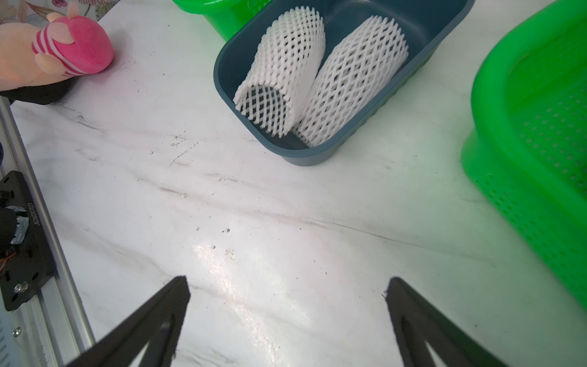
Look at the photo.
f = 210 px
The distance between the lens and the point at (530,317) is 0.166 metres.
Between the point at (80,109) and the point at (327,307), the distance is 0.478 metres.
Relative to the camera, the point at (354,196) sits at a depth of 0.219 metres.
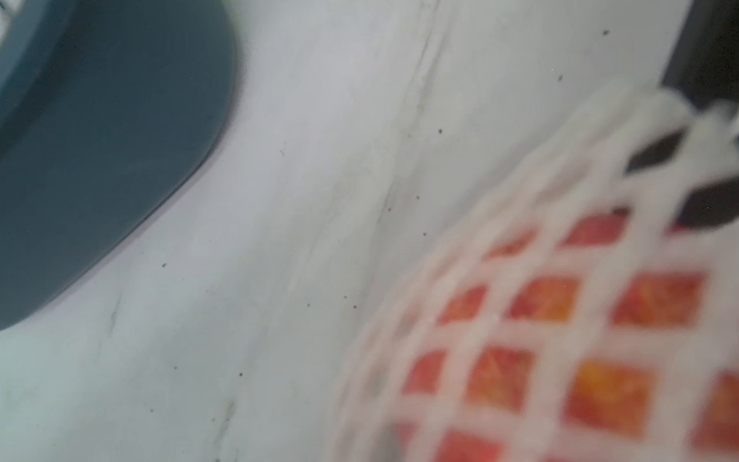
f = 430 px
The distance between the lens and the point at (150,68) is 0.104 metres.
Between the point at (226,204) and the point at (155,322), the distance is 0.041 metres.
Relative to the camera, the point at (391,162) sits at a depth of 0.118 metres.
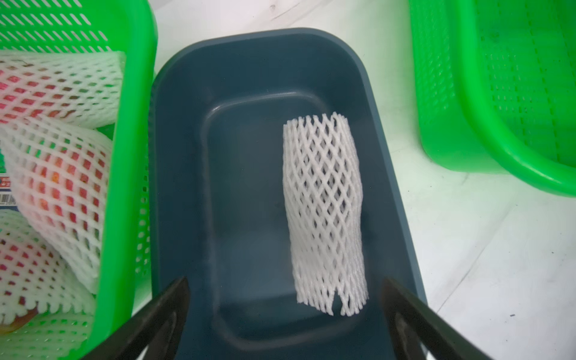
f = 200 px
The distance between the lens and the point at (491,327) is 0.178 metres.
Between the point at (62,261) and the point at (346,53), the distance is 0.253 metres.
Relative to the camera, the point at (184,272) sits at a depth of 0.148 metres.
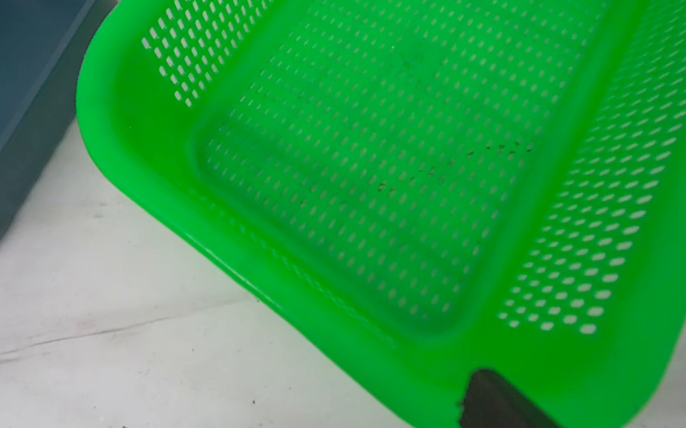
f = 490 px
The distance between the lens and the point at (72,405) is 0.270 metres.
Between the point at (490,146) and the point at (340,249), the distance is 0.111 metres.
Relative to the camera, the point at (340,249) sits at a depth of 0.304 metres.
